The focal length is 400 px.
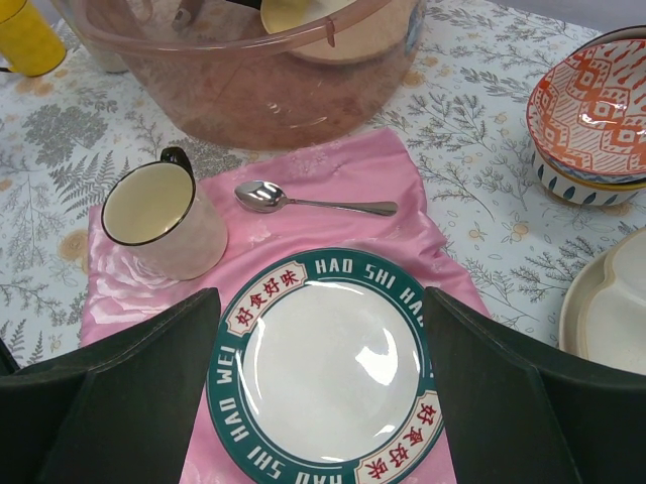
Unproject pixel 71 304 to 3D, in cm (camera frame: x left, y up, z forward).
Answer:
(26.4, -6.0, 41.1)

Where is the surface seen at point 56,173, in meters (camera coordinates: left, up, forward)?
(0.348, 0.095, 0.511)

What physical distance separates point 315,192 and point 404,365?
20.0cm

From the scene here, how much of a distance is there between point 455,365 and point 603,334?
0.20 meters

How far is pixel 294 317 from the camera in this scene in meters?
0.35

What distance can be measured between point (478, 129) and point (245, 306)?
30.8 centimetres

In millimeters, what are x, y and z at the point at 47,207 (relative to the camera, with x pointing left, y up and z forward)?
(341, 49, 485)

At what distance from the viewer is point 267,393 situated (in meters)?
0.33

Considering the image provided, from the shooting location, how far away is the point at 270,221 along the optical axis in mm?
415

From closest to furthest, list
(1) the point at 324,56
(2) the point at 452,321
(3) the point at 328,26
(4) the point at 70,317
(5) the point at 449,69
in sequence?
(2) the point at 452,321 < (3) the point at 328,26 < (1) the point at 324,56 < (4) the point at 70,317 < (5) the point at 449,69

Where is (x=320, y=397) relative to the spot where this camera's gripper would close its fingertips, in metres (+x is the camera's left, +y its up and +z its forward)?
(0.001, -0.102, 0.168)

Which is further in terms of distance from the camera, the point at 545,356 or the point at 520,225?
the point at 520,225

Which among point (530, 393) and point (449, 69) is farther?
point (449, 69)

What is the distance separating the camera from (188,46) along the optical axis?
0.32m

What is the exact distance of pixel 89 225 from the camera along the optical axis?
16.70 inches

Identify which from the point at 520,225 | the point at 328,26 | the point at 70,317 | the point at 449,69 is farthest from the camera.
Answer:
the point at 449,69

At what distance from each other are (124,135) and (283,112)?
27.1 centimetres

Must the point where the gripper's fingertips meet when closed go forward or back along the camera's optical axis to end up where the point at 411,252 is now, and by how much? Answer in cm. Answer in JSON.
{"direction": "forward", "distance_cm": 18.8}

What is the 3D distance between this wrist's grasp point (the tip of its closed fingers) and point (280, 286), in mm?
218

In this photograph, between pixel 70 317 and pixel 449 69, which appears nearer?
pixel 70 317

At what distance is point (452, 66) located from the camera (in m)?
0.48

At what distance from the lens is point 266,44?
0.30 meters

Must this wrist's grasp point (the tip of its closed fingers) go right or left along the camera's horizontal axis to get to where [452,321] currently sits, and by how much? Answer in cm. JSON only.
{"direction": "right", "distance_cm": 3.8}

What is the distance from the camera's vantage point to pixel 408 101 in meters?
0.47

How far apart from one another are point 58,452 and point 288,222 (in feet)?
1.16

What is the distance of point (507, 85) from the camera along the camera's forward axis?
1.488 ft

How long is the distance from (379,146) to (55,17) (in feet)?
2.27
